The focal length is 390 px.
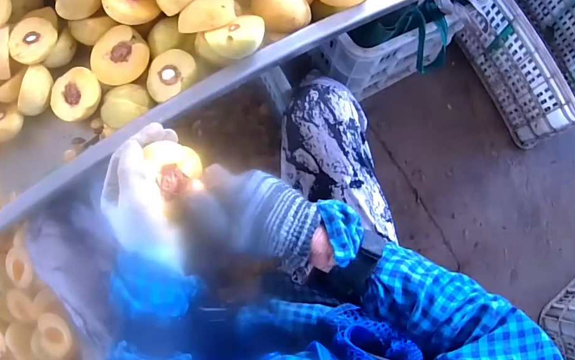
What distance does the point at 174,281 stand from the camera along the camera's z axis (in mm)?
314

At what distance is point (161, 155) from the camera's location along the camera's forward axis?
32.5cm

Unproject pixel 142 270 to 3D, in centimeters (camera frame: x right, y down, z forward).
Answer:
(-11.8, 7.4, 29.4)

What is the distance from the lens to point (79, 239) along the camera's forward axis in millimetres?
398

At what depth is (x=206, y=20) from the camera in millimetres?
385

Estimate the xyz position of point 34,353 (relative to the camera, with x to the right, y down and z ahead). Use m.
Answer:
(-0.462, 0.323, 0.546)

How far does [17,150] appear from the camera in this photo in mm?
447

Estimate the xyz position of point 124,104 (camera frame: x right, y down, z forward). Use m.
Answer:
(-0.188, -0.090, 0.415)

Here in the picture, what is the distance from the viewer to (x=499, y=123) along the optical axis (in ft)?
2.977

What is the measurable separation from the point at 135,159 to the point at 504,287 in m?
0.913

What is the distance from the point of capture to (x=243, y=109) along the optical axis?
0.819m

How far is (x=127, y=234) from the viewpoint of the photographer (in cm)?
29.6

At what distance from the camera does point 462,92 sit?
92.3 centimetres
